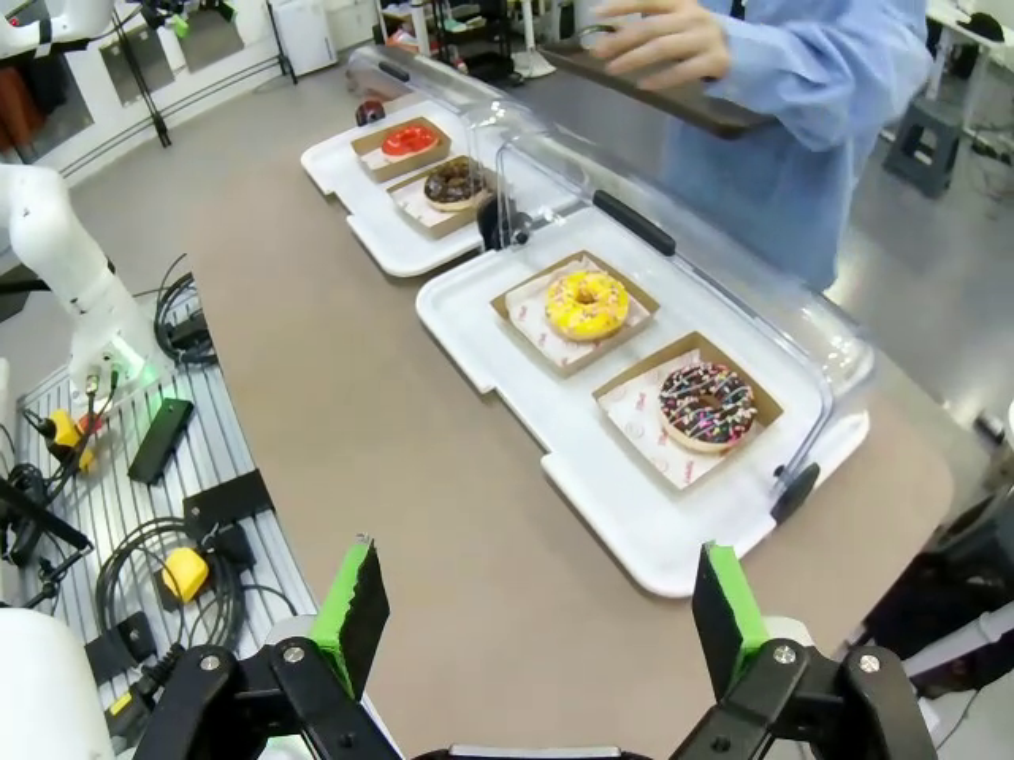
Question: Compared to the cardboard box at pixel [596, 349], is the white tray at pixel [653, 523] down or up on screen?
Answer: Down.

Question: The direction from the yellow donut to the white tray at pixel [653, 523] in the image: down or up?
Answer: Down.

Question: Is a gripper opening of 6 centimeters wide enough to fit around the yellow donut?
Answer: Nope.

